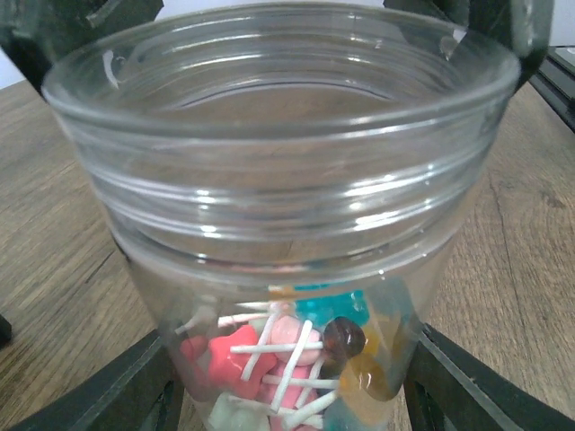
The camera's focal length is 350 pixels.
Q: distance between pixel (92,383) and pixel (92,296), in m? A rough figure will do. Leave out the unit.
0.14

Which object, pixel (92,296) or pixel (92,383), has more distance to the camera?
pixel (92,296)

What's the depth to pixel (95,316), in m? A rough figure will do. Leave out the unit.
0.17

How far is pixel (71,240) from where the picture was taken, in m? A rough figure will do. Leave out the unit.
0.22

